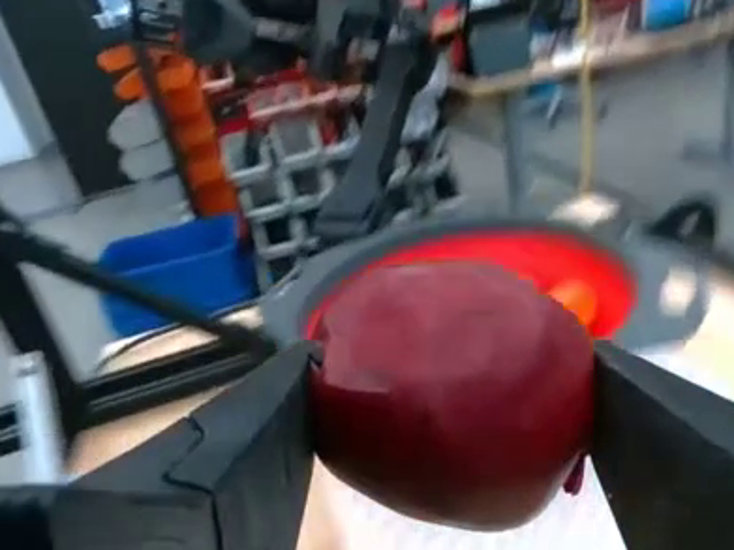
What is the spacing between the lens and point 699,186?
306.5 centimetres

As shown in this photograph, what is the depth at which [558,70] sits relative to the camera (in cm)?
237.8

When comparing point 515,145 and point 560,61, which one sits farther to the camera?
point 515,145

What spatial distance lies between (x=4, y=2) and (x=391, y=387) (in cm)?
531.3

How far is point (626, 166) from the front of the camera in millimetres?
3550

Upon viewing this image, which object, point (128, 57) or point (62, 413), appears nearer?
point (62, 413)

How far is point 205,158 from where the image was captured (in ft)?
9.533

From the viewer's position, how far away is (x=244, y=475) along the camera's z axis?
0.068 metres

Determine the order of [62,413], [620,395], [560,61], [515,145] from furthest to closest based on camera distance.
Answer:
1. [515,145]
2. [560,61]
3. [62,413]
4. [620,395]

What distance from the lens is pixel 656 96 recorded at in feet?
15.247

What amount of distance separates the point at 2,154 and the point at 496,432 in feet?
20.444

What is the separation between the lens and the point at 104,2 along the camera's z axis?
2.804 metres

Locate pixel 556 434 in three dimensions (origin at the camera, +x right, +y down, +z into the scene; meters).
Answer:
(0.028, 0.024, 0.089)

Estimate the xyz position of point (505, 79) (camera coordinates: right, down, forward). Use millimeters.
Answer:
(560, -785, 2400)

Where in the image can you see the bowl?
(627,286)

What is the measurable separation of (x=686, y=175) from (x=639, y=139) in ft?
2.392

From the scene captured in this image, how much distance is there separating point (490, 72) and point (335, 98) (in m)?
0.644

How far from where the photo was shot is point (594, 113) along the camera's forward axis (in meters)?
4.595
